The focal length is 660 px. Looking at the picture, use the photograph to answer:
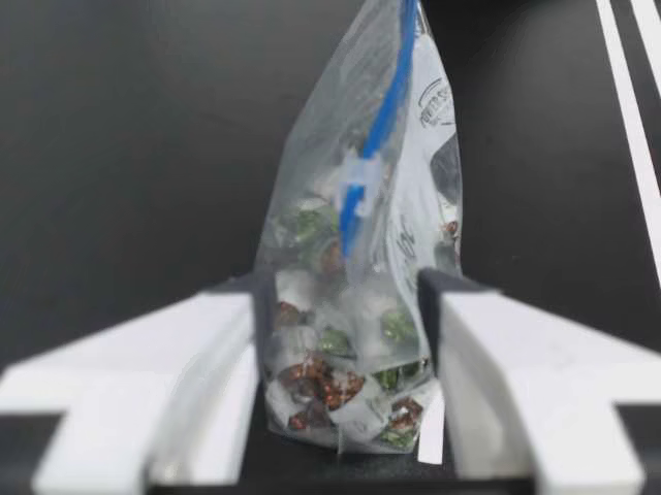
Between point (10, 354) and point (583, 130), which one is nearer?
point (10, 354)

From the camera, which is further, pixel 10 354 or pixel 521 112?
pixel 521 112

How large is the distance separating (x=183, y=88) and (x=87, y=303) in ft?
0.428

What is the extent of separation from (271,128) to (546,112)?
150mm

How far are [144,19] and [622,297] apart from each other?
0.958 ft

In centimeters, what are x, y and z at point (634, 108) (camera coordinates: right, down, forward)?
(15.9, -7.6, 36.8)

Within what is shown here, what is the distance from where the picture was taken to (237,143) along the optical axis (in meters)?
0.325

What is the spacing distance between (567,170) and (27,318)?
26.0 cm

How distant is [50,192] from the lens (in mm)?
300

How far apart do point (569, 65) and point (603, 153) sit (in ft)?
0.221

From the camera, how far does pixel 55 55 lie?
34.7 cm

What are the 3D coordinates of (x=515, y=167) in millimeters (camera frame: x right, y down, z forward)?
(84, -39, 336)

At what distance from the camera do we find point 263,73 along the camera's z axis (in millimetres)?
354

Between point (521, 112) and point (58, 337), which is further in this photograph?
point (521, 112)

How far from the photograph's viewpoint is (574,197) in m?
0.327

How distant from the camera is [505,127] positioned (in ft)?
1.154

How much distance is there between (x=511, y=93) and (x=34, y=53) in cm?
25.8

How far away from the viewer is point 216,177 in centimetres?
31.1

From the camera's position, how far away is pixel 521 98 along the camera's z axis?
0.365m

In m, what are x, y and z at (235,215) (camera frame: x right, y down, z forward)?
(-0.052, -0.013, 0.301)

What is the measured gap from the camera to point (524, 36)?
39.8 cm
